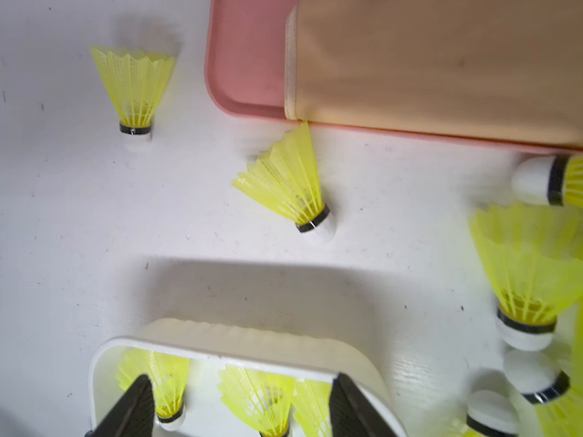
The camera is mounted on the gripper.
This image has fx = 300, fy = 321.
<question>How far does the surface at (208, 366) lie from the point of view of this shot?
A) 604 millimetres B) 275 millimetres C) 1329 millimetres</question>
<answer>B</answer>
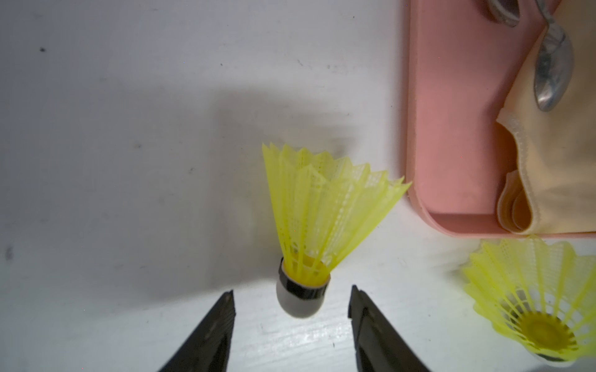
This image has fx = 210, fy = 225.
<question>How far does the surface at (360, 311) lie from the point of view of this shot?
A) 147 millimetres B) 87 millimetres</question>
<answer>B</answer>
